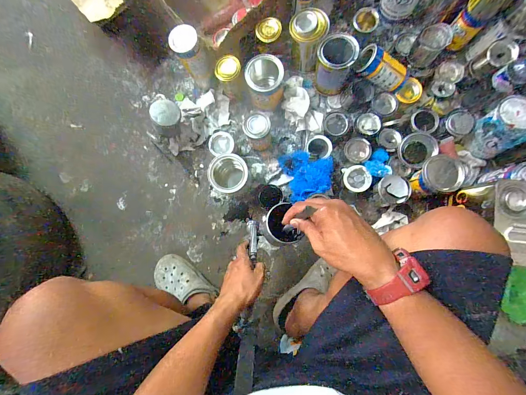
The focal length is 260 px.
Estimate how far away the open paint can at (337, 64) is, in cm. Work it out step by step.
Endpoints: (347, 34), (319, 93)
Real size ≈ 18.5 cm
Size in the image = √((347 − 319)² + (93 − 34)²) = 65 px
Depth = focal length × real size ÷ size in the image = 260 × 18.5 ÷ 65 = 74.0 cm
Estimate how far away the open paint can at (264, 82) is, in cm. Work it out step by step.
Endpoints: (264, 53), (264, 111)
Real size ≈ 16.2 cm
Size in the image = 111 − 53 = 58 px
Depth = focal length × real size ÷ size in the image = 260 × 16.2 ÷ 58 = 72.6 cm
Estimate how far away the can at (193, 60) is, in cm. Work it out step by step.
Endpoints: (170, 30), (211, 84)
Real size ≈ 19.4 cm
Size in the image = √((211 − 170)² + (84 − 30)²) = 68 px
Depth = focal length × real size ÷ size in the image = 260 × 19.4 ÷ 68 = 74.2 cm
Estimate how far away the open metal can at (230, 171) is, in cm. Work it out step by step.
Endpoints: (207, 173), (248, 173)
Real size ≈ 12.0 cm
Size in the image = 248 − 207 = 41 px
Depth = focal length × real size ÷ size in the image = 260 × 12.0 ÷ 41 = 76.1 cm
